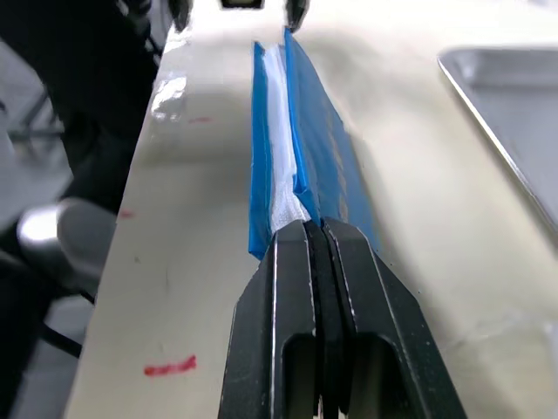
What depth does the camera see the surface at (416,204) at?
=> 19.7 cm
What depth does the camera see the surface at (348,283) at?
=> 6.3 cm
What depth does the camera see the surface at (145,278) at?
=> 16.6 cm
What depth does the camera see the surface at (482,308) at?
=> 15.1 cm
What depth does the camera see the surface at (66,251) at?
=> 32.5 cm
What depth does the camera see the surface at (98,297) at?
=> 15.9 cm
